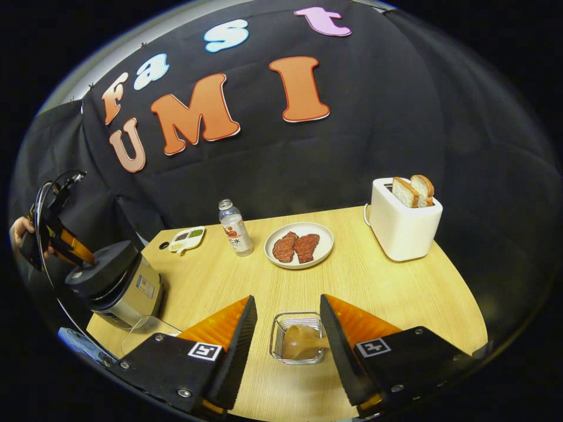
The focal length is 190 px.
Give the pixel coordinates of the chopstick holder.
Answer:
(297, 337)

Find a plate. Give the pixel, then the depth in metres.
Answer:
(298,245), 0.531 metres

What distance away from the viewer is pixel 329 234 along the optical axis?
53.4 centimetres

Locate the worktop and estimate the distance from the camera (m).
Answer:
(411, 293), 0.291 m

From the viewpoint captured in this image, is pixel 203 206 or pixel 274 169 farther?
pixel 203 206

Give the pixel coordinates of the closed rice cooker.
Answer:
[115,281]

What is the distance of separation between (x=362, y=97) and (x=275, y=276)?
0.683 meters

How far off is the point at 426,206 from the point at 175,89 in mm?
917

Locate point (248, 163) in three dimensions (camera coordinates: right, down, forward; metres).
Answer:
(-0.120, -0.197, 0.661)

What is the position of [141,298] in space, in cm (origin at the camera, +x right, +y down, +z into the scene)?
(-33.9, 23.7, 31.2)

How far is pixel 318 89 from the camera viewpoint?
48.7 centimetres

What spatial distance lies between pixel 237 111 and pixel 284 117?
6.45 inches

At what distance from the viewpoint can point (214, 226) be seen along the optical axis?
792 mm

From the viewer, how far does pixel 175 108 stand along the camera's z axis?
0.545 metres

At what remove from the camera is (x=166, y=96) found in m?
0.511

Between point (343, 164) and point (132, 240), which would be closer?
point (343, 164)

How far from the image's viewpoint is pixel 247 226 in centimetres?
73.1

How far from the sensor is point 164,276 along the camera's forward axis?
0.526m

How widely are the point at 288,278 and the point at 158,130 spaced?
0.799 metres

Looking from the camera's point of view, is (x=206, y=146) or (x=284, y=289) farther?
(x=206, y=146)

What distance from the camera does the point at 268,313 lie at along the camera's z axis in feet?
1.148
